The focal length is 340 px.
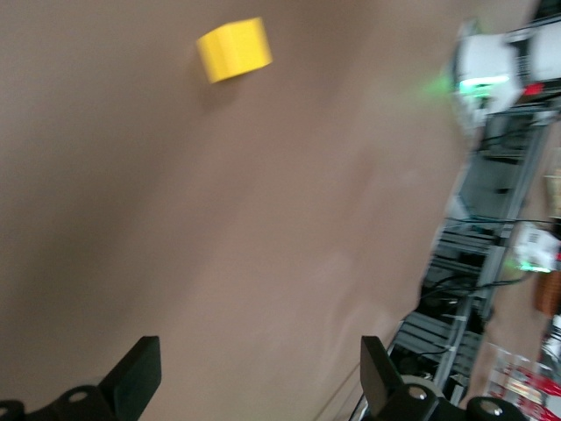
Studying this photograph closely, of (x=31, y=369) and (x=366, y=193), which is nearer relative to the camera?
(x=31, y=369)

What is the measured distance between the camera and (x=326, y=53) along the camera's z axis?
1.669 ft

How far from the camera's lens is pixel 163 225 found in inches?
15.10

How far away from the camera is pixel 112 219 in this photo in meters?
0.35

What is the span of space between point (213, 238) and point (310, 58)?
0.29 metres

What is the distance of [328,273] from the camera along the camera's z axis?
22.81 inches

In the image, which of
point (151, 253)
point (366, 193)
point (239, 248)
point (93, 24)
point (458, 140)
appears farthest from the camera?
point (458, 140)

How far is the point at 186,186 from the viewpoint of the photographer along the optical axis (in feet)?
1.29

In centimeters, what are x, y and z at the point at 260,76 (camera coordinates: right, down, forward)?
(-2.9, -17.8, 43.9)

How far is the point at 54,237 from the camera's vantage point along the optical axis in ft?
1.04

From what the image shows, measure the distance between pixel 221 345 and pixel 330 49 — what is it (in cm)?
45.7

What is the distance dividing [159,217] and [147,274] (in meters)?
0.07

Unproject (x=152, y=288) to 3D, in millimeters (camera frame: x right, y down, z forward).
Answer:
(-149, 85, 384)

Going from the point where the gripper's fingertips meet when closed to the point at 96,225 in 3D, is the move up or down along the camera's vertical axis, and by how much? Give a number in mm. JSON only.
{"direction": "up", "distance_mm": 51}

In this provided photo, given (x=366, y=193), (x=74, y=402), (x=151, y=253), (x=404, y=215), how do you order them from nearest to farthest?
(x=74, y=402)
(x=151, y=253)
(x=366, y=193)
(x=404, y=215)

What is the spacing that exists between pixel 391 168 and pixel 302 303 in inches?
12.36

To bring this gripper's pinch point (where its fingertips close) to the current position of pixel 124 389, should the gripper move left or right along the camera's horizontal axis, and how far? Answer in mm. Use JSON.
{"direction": "left", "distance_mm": 45}

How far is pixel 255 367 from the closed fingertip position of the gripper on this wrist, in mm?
375

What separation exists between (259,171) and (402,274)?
0.45m

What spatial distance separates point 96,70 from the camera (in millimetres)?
321

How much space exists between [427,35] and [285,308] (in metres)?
0.61

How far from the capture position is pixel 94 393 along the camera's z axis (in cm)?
10.5

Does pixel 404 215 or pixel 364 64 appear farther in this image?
pixel 404 215

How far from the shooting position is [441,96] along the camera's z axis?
2.476 feet

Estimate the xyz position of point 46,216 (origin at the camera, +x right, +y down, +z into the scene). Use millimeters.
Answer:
(-218, 2, 310)

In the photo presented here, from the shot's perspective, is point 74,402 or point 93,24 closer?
point 74,402

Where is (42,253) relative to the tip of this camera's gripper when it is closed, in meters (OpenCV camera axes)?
(-0.213, -0.026, 0.148)
